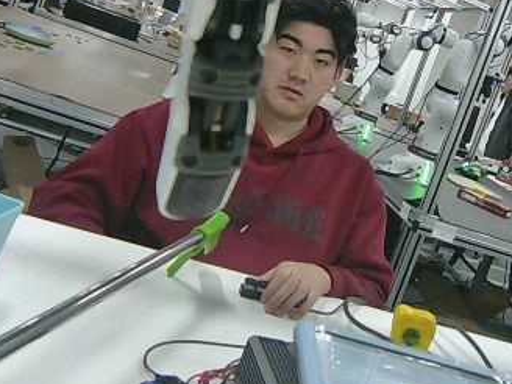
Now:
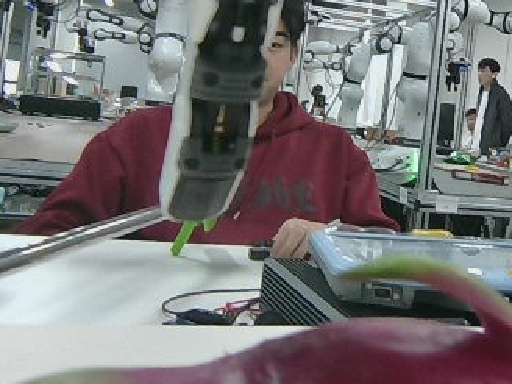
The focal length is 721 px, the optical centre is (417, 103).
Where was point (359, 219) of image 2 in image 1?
[357, 259]
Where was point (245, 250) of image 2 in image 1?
[239, 281]
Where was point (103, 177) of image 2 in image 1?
[128, 161]
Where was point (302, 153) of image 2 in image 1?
[322, 178]
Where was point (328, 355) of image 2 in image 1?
out of view
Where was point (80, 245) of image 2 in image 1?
[80, 313]
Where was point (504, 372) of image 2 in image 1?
out of view
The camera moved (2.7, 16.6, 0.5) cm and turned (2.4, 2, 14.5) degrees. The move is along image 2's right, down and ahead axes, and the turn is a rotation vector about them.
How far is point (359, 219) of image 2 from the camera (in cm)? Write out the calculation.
In image 1: (357, 259)
Lens distortion: small
Corrected for the turn = (357, 259) rotated by (-2.4, -2, -14.5) degrees = (376, 304)
Disparity in y = 304 − 219 = 85 px
Pixels from centre = 304 − 103 = 201 px
Depth = (focal length × move down − pixels from centre × move ahead) ÷ disparity = (721 × 16.6 − 201 × 0.5) ÷ 85 = (11968.6 − 100.5) ÷ 85 = 11868.1 ÷ 85 = 139.6 cm
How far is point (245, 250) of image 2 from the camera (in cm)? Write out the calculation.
In image 1: (239, 281)
Lens distortion: small
Corrected for the turn = (239, 281) rotated by (-2.4, -2, -14.5) degrees = (265, 358)
Disparity in y = 358 − 250 = 108 px
Pixels from centre = 358 − 103 = 255 px
Depth = (focal length × move down − pixels from centre × move ahead) ÷ disparity = (721 × 16.6 − 255 × 0.5) ÷ 108 = (11968.6 − 127.5) ÷ 108 = 11841.1 ÷ 108 = 109.6 cm
